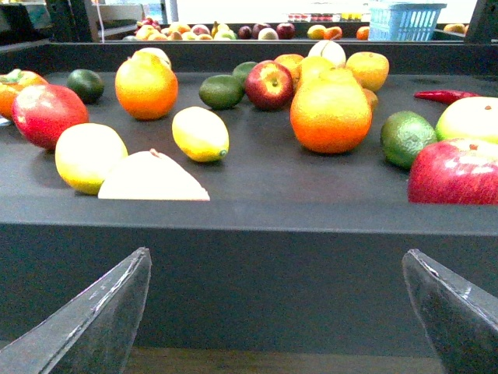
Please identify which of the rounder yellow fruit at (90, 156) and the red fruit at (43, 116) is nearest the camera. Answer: The rounder yellow fruit, I think.
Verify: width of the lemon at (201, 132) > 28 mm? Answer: yep
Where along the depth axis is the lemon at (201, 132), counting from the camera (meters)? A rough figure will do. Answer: 0.34 m.
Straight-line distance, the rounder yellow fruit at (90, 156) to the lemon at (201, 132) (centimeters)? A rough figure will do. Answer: Looks like 11 cm.
